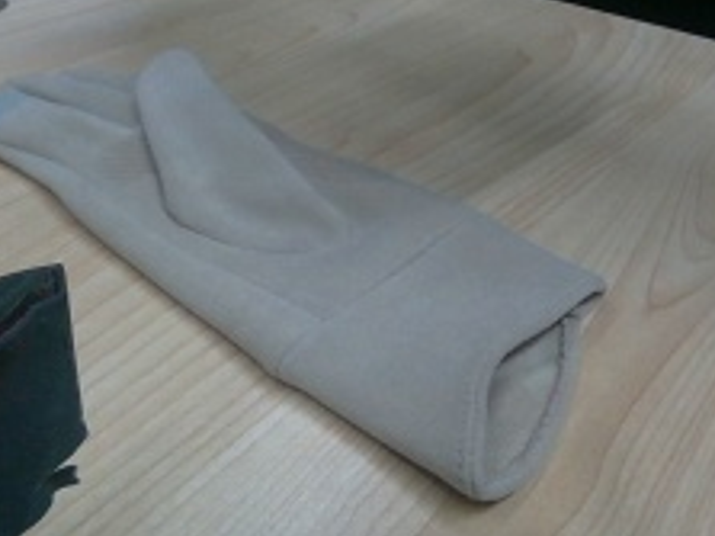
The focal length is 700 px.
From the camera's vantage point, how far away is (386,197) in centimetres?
23.8

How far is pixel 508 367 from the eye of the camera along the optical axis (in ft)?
0.583

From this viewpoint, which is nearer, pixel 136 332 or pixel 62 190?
pixel 136 332

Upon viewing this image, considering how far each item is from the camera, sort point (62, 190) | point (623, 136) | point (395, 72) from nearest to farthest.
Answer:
point (62, 190), point (623, 136), point (395, 72)

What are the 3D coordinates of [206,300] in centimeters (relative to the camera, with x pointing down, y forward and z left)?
(0.9, 19.3, 4.2)

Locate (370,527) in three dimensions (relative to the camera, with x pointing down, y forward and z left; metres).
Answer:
(0.053, 0.141, -0.003)

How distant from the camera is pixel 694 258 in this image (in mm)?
221

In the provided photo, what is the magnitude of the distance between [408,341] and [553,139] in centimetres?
13.6

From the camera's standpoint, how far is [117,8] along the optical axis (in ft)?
1.262

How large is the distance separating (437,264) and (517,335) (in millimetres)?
38

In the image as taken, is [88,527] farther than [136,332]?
No

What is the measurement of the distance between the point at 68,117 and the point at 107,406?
0.128 meters

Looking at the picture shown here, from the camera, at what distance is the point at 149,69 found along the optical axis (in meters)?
0.249

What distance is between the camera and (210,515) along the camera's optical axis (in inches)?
5.57

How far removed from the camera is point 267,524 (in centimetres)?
14.0

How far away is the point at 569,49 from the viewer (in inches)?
14.03

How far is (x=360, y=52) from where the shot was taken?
0.345m

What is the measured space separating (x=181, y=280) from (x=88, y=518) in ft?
0.250

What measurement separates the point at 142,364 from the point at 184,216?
0.060 meters

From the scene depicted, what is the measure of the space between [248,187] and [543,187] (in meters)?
0.106

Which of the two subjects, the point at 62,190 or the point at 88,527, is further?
the point at 62,190

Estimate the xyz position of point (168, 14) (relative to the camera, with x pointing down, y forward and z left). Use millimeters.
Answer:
(-140, 381, 105)

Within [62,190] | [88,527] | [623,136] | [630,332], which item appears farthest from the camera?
[623,136]
